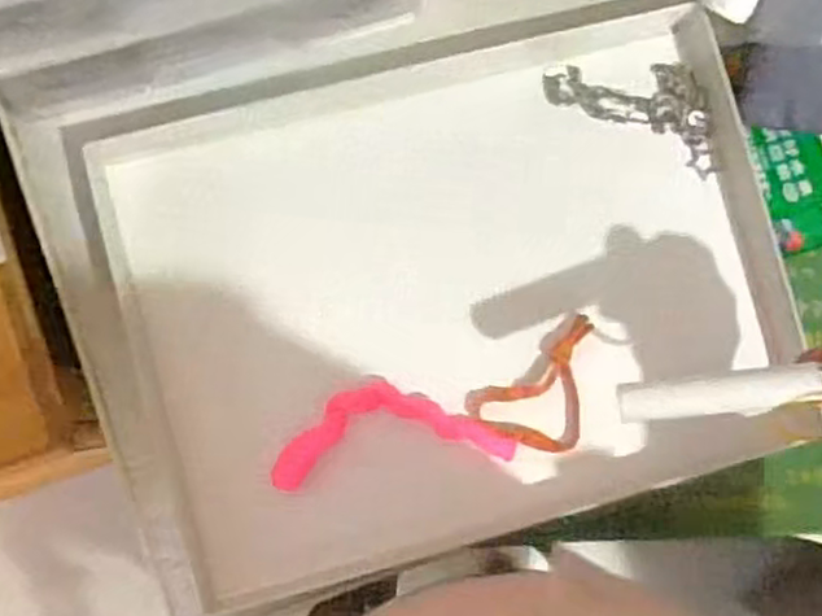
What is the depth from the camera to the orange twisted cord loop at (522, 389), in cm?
51.0
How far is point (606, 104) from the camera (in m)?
0.54
